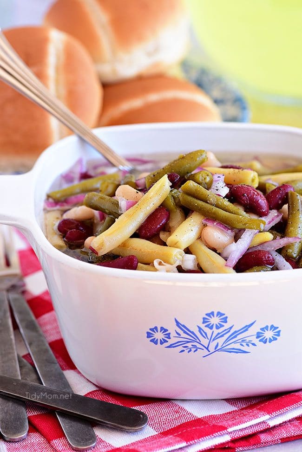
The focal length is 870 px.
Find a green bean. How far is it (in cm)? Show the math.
Pixel: (221, 214)
Edges: (180, 199), (262, 229)
Size in the image = √((262 - 180)² + (229 - 199)²) = 87 px
Real size ≈ 4.0 cm
Depth = focal length × real size / size in the image = 870 × 4.0 / 87 = 40.0 cm
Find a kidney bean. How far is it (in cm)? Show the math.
Pixel: (250, 198)
Edges: (230, 186), (268, 210)
Size in the image = √((268 - 230)² + (210 - 186)²) = 45 px
Real size ≈ 2.1 cm
Depth = focal length × real size / size in the image = 870 × 2.1 / 45 = 40.6 cm
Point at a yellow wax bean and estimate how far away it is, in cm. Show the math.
Pixel: (132, 218)
Edges: (96, 251), (169, 182)
Size in the image = √((169 - 96)² + (251 - 182)²) = 100 px
Real size ≈ 4.7 cm
Depth = focal length × real size / size in the image = 870 × 4.7 / 100 = 40.9 cm
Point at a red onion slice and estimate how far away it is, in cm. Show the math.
Pixel: (275, 244)
Edges: (249, 250), (301, 238)
Size in the image = √((301 - 249)² + (250 - 238)²) = 53 px
Real size ≈ 2.5 cm
Depth = focal length × real size / size in the image = 870 × 2.5 / 53 = 41.0 cm
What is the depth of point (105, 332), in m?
0.376
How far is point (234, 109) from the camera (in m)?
0.780
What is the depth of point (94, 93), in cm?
67.3
